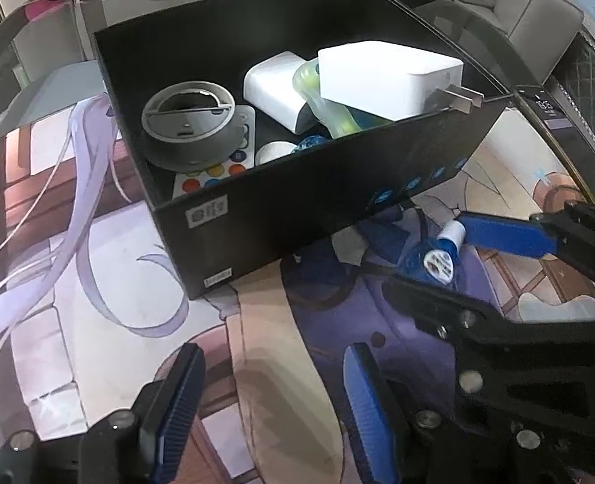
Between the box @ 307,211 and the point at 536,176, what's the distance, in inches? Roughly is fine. 8 in
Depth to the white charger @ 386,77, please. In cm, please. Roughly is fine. 12 cm
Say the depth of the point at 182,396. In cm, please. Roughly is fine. 9 cm
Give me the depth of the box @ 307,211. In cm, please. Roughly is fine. 13 cm
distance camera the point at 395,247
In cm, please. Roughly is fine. 18 cm
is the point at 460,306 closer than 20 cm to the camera yes
